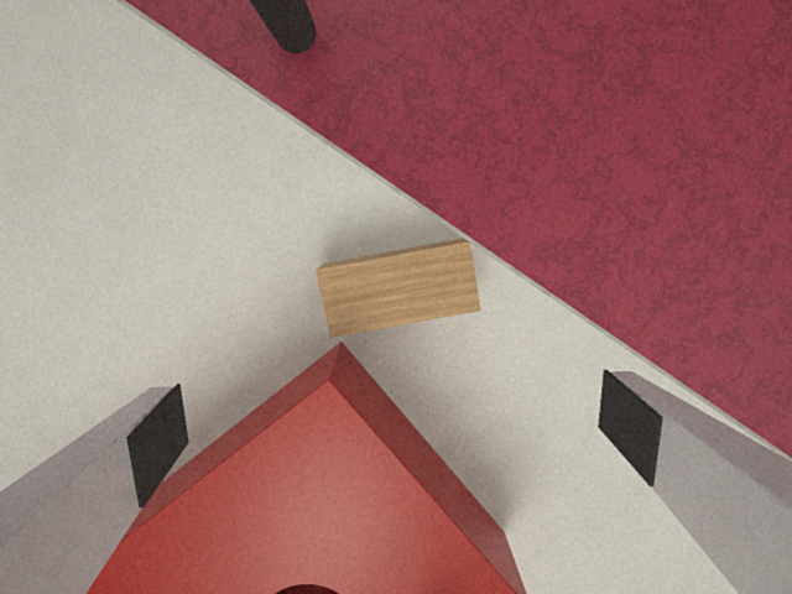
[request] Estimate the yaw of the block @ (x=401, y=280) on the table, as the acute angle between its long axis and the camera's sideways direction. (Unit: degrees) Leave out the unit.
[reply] 10
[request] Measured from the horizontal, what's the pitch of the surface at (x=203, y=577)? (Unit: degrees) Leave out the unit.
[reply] 0
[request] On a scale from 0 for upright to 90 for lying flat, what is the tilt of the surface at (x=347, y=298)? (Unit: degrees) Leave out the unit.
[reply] 90
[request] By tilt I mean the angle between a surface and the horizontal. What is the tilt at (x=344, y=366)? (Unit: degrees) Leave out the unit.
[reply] 90
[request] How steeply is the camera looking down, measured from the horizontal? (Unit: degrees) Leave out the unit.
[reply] 79
